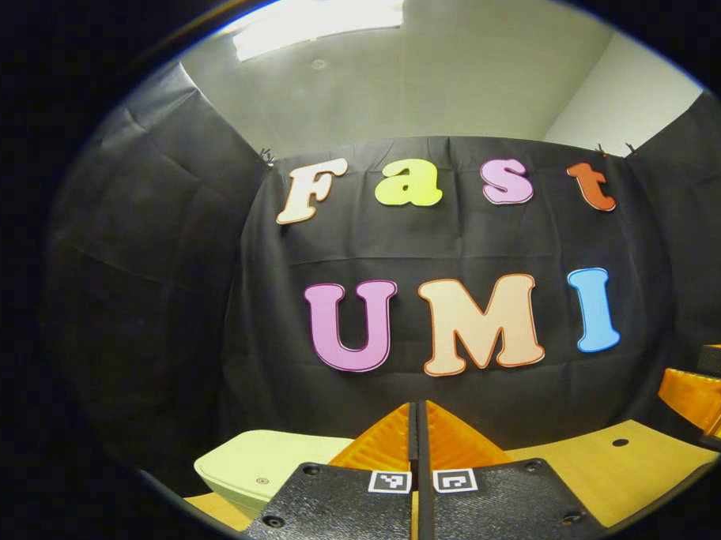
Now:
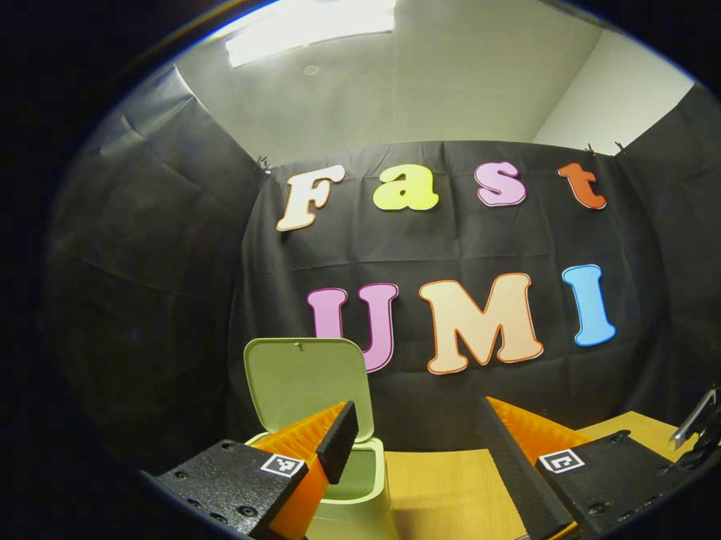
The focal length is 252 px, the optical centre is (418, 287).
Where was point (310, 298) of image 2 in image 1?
[307, 293]
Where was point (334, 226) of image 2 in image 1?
[334, 220]
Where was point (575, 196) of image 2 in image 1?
[583, 196]
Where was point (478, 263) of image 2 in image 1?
[481, 262]
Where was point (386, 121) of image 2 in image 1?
[393, 115]
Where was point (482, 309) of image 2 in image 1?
[483, 310]
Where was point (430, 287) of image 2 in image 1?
[430, 286]
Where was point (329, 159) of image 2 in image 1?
[332, 152]
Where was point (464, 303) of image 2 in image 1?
[465, 303]
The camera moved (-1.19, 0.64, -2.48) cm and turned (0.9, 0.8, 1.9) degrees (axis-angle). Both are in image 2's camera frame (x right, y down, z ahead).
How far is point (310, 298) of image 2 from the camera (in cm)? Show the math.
In image 1: (307, 293)
Lens distortion: too large to triangulate
Estimated depth ≈ 76.3 cm
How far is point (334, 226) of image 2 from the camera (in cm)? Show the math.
In image 1: (334, 220)
Lens distortion: too large to triangulate
Estimated depth ≈ 80.8 cm
